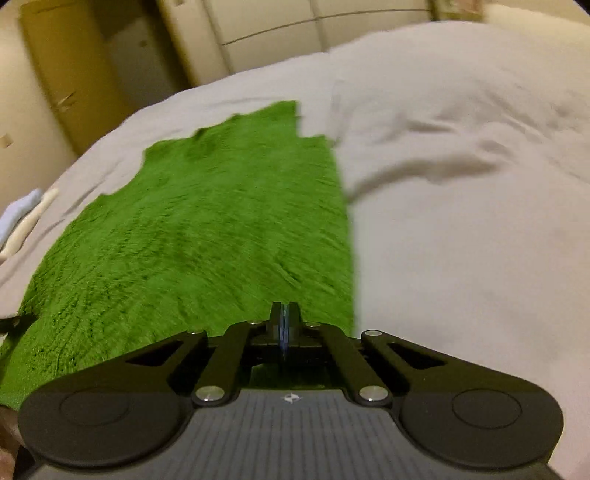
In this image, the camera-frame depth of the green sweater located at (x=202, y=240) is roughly 202 millimetres.
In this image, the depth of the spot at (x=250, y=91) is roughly 648 millimetres.
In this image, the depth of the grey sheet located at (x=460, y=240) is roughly 150 millimetres.
